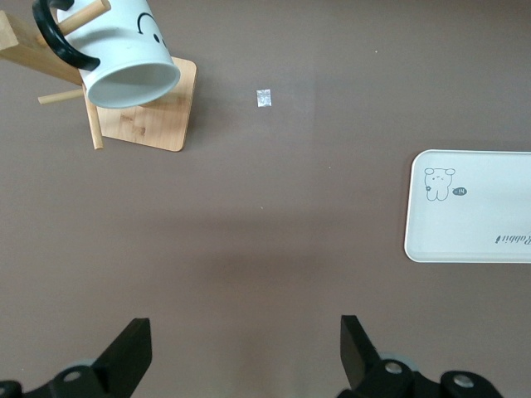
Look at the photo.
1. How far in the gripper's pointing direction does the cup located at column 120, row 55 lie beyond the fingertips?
13.9 centimetres
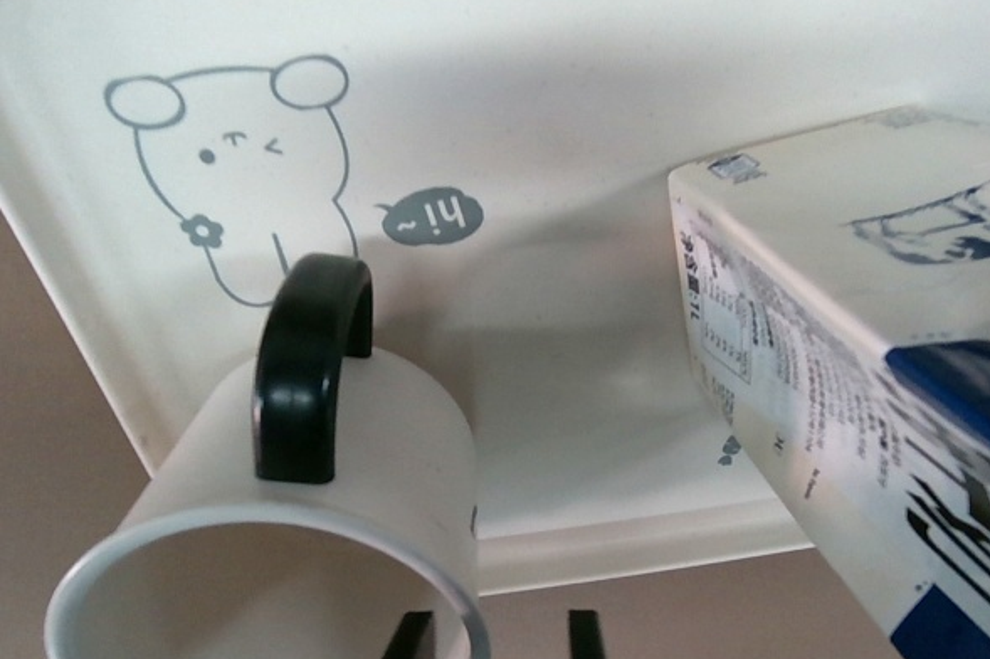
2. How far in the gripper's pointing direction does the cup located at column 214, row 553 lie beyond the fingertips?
2.2 centimetres
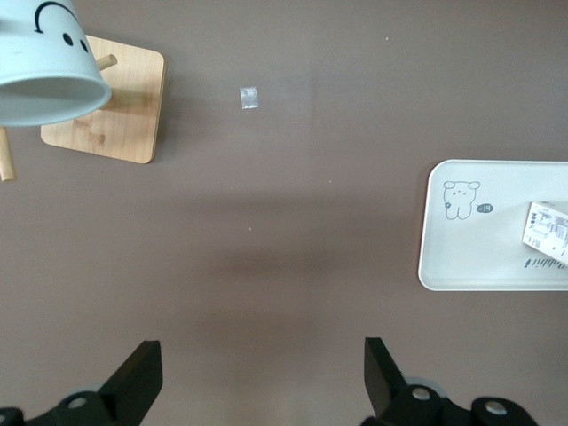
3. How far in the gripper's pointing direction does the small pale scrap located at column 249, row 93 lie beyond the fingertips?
35.6 centimetres
